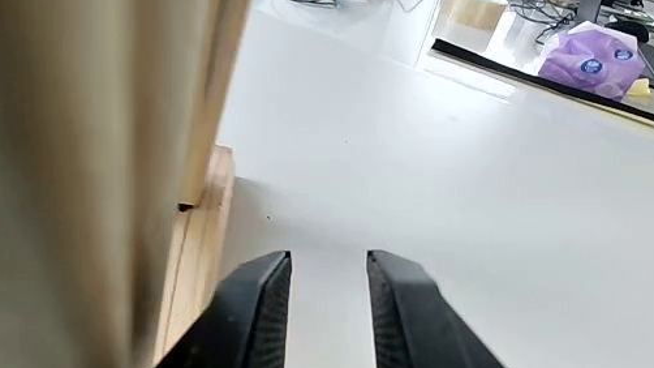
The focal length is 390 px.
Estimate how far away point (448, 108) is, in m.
0.406
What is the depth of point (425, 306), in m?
0.072
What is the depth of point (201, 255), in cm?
18.2
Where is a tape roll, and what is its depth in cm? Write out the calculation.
Pixel: (473, 8)
Opposite edges: (445, 0), (502, 14)
Apparent size = √((502 - 445)² + (14 - 0)²) = 59 px
Real size ≈ 10.2 cm
Depth = focal length × real size / apparent size = 390 × 10.2 / 59 = 67.4 cm
